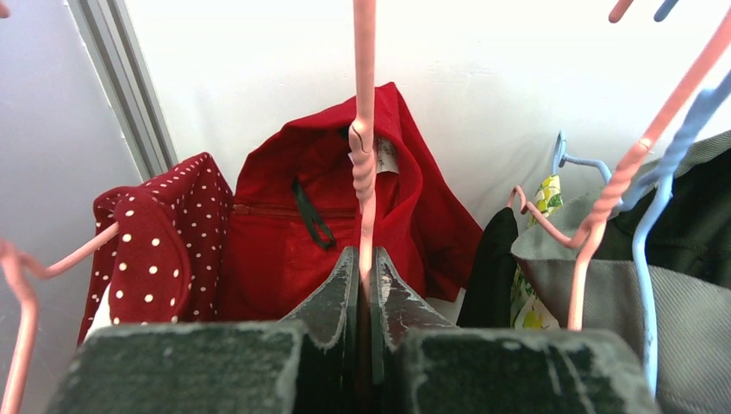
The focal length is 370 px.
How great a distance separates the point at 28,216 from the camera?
0.30m

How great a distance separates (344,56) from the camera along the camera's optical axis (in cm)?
34.0

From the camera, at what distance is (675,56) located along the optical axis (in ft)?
1.00

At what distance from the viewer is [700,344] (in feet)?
0.40

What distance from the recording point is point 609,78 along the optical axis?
32.1 cm

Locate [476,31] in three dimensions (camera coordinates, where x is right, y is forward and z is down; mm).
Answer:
(89, 315, -151)

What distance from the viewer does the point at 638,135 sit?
1.128ft

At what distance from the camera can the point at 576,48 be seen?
31.2 cm

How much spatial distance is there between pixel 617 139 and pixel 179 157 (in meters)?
0.46

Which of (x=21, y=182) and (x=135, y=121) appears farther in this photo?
(x=135, y=121)

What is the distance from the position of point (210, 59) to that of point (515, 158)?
0.32 m

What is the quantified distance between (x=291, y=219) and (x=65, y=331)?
0.27 meters

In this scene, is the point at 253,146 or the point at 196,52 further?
the point at 253,146

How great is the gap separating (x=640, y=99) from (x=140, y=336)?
405 mm

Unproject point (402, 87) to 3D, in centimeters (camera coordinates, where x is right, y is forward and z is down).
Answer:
(3.0, 35.1, -11.4)

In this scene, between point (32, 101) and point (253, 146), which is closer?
point (32, 101)

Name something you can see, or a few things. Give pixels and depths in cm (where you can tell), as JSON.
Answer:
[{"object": "polka-dot garment", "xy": [155, 241]}, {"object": "pink hanger", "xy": [364, 129]}, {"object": "red skirt", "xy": [284, 250], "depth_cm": 24.7}]

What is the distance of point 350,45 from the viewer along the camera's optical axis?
13.12 inches
